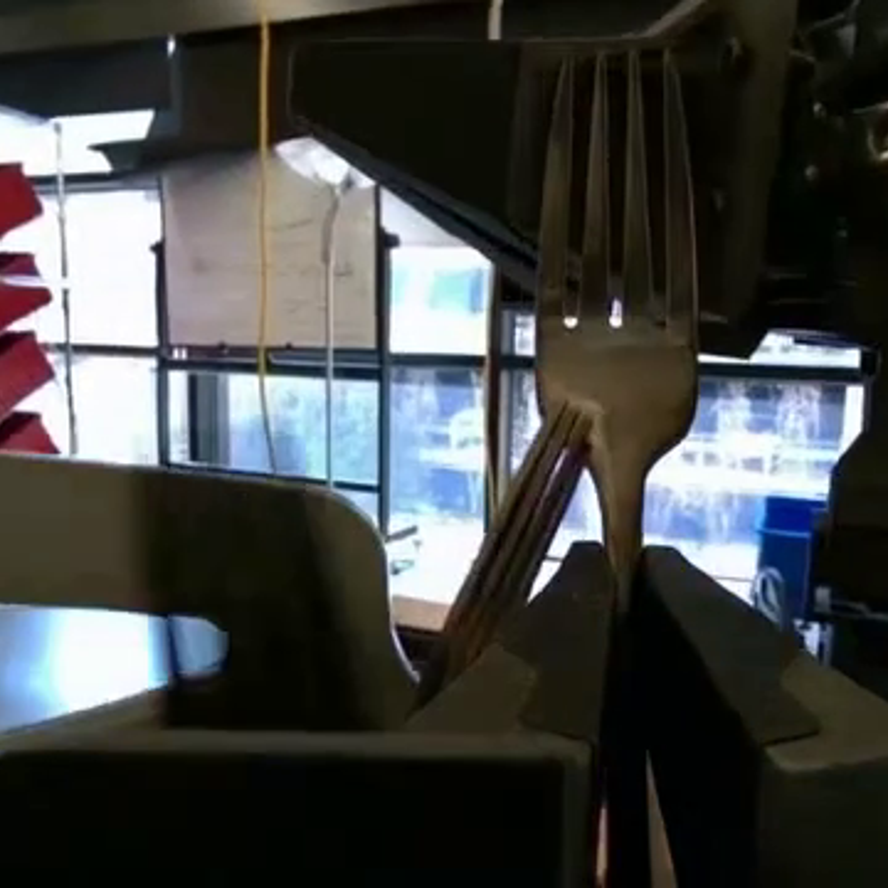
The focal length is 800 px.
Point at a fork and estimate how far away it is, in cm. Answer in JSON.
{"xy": [617, 346], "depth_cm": 11.6}
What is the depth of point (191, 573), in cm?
12.6
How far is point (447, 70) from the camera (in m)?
0.132
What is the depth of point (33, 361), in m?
3.179
